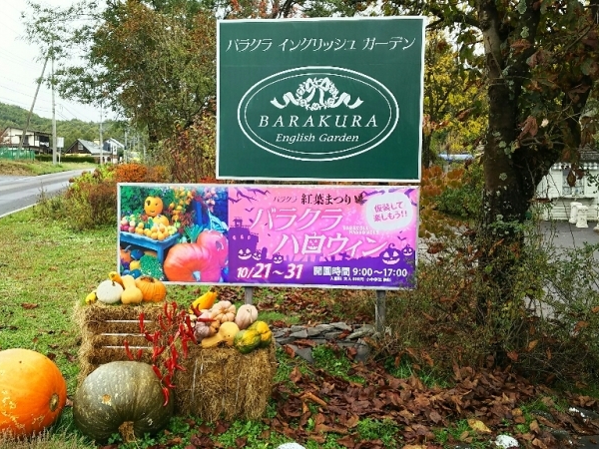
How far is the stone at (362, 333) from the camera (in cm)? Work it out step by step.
Edge pixels: (346, 337), (374, 328)
Actual size ≈ 27.3 cm
Apparent size = √((374 − 346)² + (337 − 328)²) = 29 px
Focal length ≈ 620 px
Distance from the camera = focal length × actual size ÷ apparent size = 620 × 27.3 ÷ 29 = 583.7 cm
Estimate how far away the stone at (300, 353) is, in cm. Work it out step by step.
Edge pixels: (286, 345), (313, 360)
Actual size ≈ 27.6 cm
Apparent size = √((313 − 286)² + (360 − 345)²) = 31 px
Distance from the camera = focal length × actual size ÷ apparent size = 620 × 27.6 ÷ 31 = 552.0 cm
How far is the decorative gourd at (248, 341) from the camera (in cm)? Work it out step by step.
Edge pixels: (233, 341), (260, 341)
Actual size ≈ 17.6 cm
Apparent size = 260 − 233 = 27 px
Distance from the camera = focal length × actual size ÷ apparent size = 620 × 17.6 ÷ 27 = 404.1 cm
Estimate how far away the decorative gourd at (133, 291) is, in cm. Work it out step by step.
Edge pixels: (130, 275), (130, 304)
Actual size ≈ 21.7 cm
Apparent size = 304 − 275 = 29 px
Distance from the camera = focal length × actual size ÷ apparent size = 620 × 21.7 ÷ 29 = 463.9 cm
